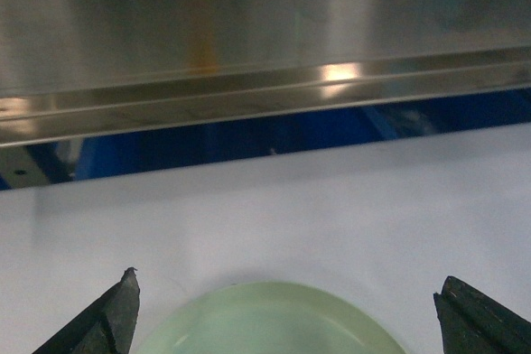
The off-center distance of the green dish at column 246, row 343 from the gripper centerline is 0.5 inches left.
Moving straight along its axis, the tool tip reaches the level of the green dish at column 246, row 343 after 2.9 inches.
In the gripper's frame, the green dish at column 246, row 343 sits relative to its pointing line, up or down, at 4.3 inches down.
